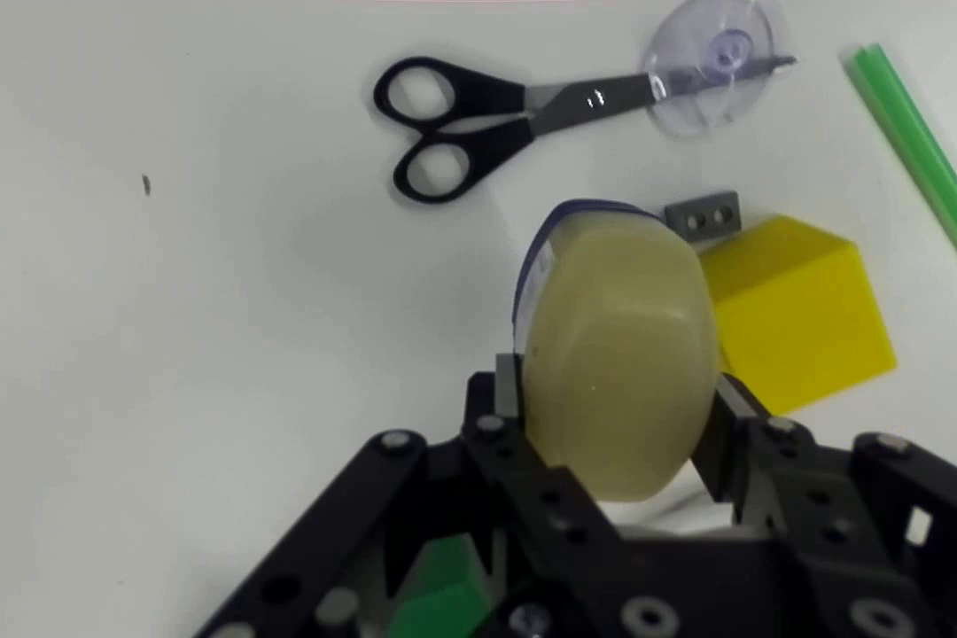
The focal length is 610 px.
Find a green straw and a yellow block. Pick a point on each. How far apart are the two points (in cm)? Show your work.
Green straw: pixel (868, 67), depth: about 20.9 cm
Yellow block: pixel (802, 333), depth: about 19.4 cm
Difference across the image: about 9.6 cm
Depth difference = 20.9 - 19.4 = 1.5 cm
Straight-line distance = sqrt(difference across the image^2 + depth difference^2) = sqrt(9.6^2 + 1.5^2) = 9.7 cm
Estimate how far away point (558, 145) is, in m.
0.22
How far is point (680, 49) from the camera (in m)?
0.21
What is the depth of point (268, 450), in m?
0.27
